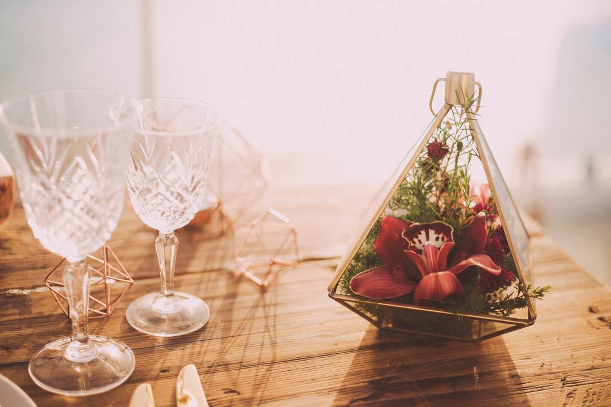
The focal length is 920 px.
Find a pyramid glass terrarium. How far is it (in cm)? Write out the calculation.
Position in the image: (442, 237)
Edge pixels: (429, 334), (464, 74)
Apparent size = sqrt((464 - 429)^2 + (334 - 74)^2) = 262 px
Physical size: about 20.1 cm
Distance from the camera = focal length * physical size / apparent size = 920 * 20.1 / 262 = 70.6 cm
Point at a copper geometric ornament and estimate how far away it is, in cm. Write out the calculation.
Position in the image: (97, 285)
Edge pixels: (53, 296), (130, 277)
Apparent size = sqrt((130 - 53)^2 + (296 - 277)^2) = 79 px
Physical size: about 6.5 cm
Distance from the camera = focal length * physical size / apparent size = 920 * 6.5 / 79 = 75.7 cm
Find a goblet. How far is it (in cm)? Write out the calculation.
Position in the image: (170, 201)
Edge pixels: (164, 335), (173, 98)
Apparent size = sqrt((173 - 164)^2 + (335 - 98)^2) = 237 px
Physical size: about 18.1 cm
Distance from the camera = focal length * physical size / apparent size = 920 * 18.1 / 237 = 70.3 cm
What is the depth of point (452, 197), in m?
0.714
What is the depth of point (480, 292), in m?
0.683
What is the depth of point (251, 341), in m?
0.713
